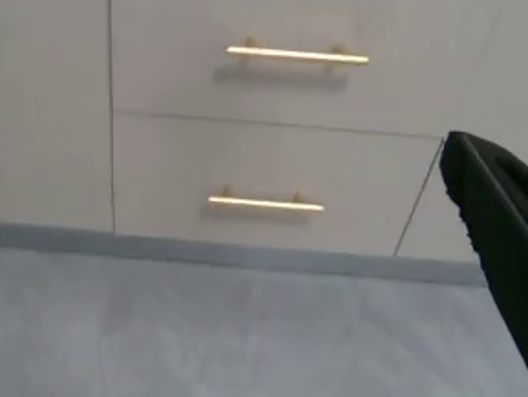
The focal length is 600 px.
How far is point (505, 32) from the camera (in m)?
0.560
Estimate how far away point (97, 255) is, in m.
0.865
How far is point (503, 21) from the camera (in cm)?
55.2
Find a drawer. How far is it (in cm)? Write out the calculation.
Position in the image: (353, 172)
Edge pixels: (115, 173), (415, 197)
Span in pixels = √((415 − 115)² + (197 − 173)²) = 301 px
Physical span ≈ 35.6 cm
Distance = focal length × physical span ÷ span in pixels = 600 × 35.6 ÷ 301 = 71.0 cm
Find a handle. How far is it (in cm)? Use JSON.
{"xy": [223, 198], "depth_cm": 70.8}
